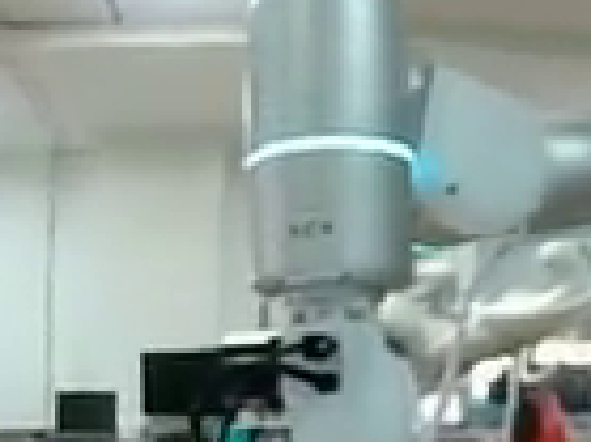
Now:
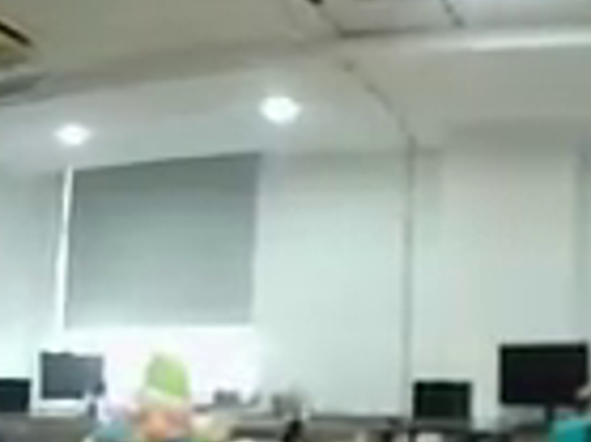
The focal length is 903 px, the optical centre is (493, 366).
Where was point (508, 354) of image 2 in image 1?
[151, 363]
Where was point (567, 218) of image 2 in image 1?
[212, 222]
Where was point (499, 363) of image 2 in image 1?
[143, 372]
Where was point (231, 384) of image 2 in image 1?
out of view
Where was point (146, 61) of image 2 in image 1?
out of view
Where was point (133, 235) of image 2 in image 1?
out of view
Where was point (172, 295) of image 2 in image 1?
out of view
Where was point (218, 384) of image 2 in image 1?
out of view
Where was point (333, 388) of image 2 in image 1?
out of view
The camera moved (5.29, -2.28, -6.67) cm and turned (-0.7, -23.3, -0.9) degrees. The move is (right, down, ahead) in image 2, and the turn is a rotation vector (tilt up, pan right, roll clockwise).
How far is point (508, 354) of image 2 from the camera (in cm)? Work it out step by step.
Match in image 1: (151, 363)
Lens distortion: too large to triangulate
Depth ≈ 469.1 cm
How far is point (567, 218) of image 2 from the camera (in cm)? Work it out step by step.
Match in image 1: (212, 222)
Lens distortion: too large to triangulate
Depth ≈ 488.3 cm
